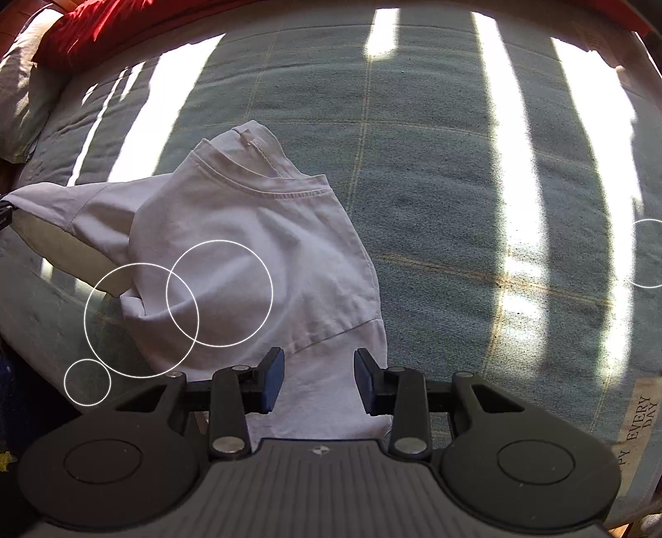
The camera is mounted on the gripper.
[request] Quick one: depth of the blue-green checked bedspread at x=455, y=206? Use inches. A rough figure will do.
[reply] 10 inches
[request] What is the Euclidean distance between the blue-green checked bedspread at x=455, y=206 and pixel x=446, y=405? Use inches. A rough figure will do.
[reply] 9 inches
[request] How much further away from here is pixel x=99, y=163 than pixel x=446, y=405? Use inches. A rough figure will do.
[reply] 14 inches
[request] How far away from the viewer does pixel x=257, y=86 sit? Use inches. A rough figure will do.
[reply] 14 inches
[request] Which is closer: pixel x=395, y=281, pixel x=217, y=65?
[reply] Pixel x=395, y=281
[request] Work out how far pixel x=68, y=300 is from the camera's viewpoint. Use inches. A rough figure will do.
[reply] 16 inches
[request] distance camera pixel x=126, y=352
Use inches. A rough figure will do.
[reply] 14 inches
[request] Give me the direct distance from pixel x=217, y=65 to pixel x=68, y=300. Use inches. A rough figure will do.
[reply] 19 inches
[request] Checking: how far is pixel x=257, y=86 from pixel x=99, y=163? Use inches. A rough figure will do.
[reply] 14 inches
